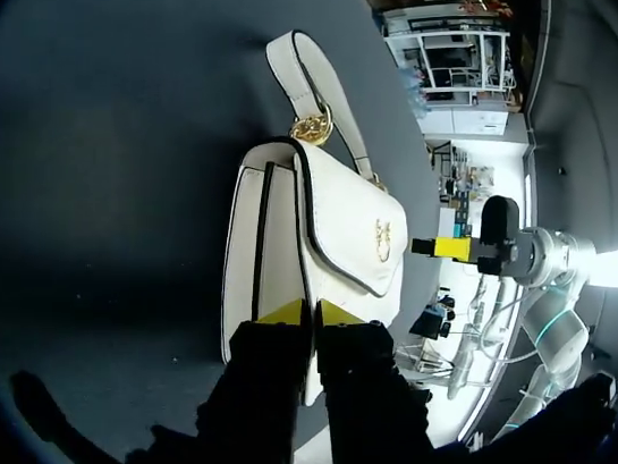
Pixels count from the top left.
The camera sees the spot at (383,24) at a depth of 91.2 inches.
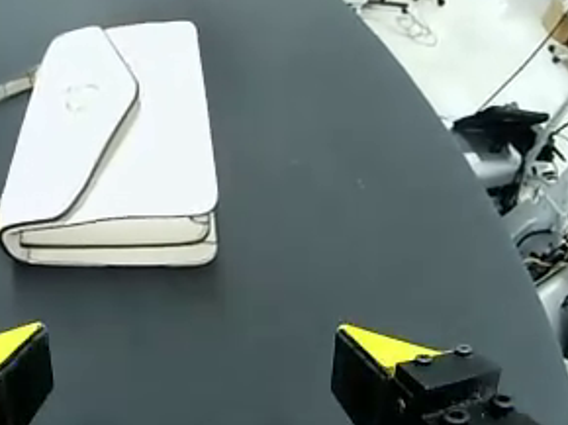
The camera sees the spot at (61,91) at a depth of 10.0 inches.
